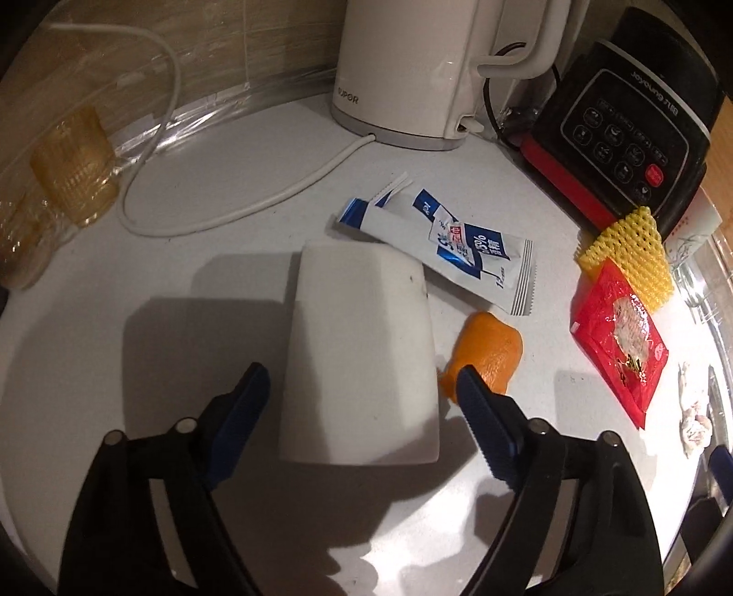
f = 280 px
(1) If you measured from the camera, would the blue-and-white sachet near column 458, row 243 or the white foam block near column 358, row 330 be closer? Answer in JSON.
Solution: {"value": "white foam block"}
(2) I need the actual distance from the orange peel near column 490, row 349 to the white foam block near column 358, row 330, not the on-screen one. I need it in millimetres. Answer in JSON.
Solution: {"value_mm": 68}
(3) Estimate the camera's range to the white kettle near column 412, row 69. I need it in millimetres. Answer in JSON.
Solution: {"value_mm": 161}
